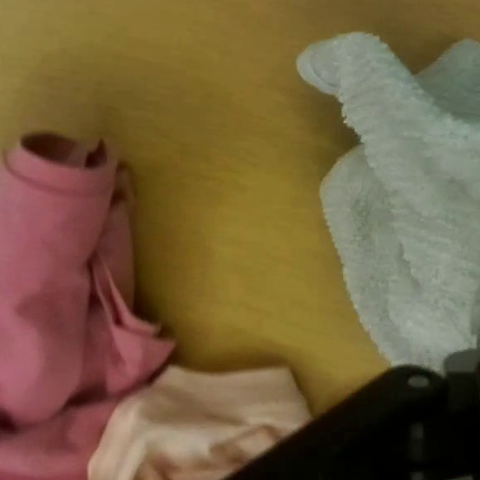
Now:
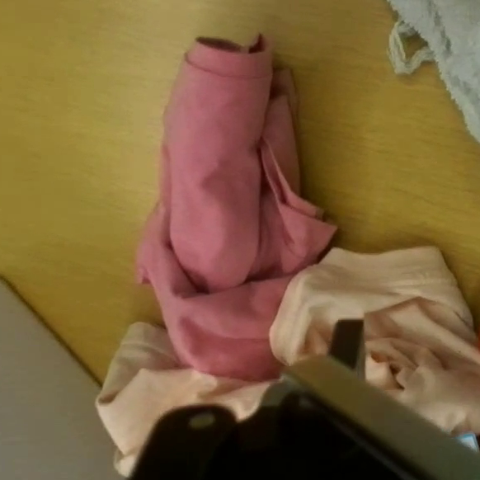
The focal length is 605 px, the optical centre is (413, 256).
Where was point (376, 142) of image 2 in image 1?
[227, 255]
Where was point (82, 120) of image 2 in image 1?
out of view
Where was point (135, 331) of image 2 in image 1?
out of view
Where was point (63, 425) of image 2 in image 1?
out of view
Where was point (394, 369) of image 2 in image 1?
out of view
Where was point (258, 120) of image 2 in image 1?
[94, 236]
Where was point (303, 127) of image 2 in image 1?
[140, 231]
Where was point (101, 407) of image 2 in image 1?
out of view
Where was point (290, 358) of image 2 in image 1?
out of view
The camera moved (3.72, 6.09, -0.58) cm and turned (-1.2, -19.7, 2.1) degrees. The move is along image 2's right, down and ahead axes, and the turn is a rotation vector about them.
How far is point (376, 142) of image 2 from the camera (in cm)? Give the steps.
Same point in image 1: (227, 255)
Lens distortion: small
Corrected for the turn = (227, 255) rotated by (1.2, 19.7, -2.1) degrees = (440, 245)
Parallax in y = 245 - 142 = 103 px
Pixels from centre = 245 - 256 = -11 px
Depth = (focal length · move down - pixels from centre · move ahead) / parallax = (605 · 6.09 - (-11) · (-0.58)) / 103 = (3684.45 - 6.38) / 103 = 3678.07 / 103 = 35.7 cm
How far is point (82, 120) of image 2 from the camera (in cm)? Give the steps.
Same point in image 1: out of view, so can't triangulate
Depth ≈ 41.9 cm
